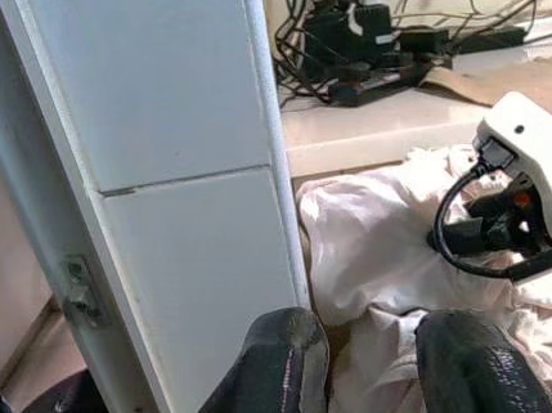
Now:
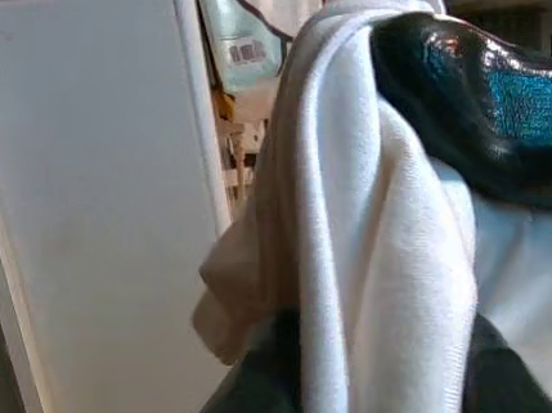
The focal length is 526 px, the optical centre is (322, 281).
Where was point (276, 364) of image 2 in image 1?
on the gripper
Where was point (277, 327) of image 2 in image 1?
on the gripper
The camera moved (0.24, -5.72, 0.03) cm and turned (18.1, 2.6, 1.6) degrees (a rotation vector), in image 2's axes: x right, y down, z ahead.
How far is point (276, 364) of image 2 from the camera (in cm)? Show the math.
In image 1: it moves with the camera, so can't triangulate
Depth by eye: about 6.6 cm
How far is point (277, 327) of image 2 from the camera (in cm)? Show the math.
In image 1: it moves with the camera, so can't triangulate
Depth by eye: about 7.4 cm
